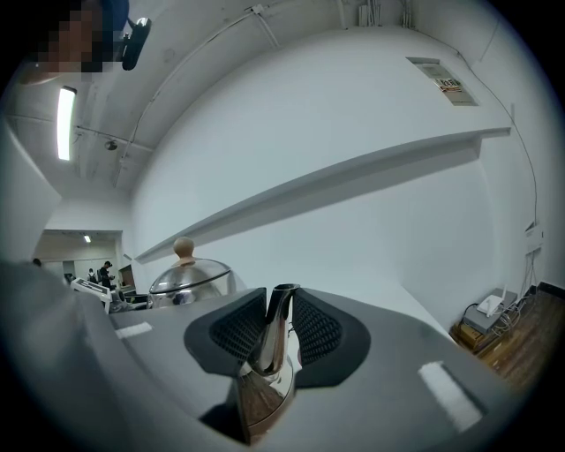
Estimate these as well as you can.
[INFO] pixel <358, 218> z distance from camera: 663 mm
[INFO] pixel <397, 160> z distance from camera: 576 mm
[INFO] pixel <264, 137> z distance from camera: 693 mm
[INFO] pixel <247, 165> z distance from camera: 725 mm
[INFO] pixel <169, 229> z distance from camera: 1040 mm
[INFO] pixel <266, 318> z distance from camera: 98 mm
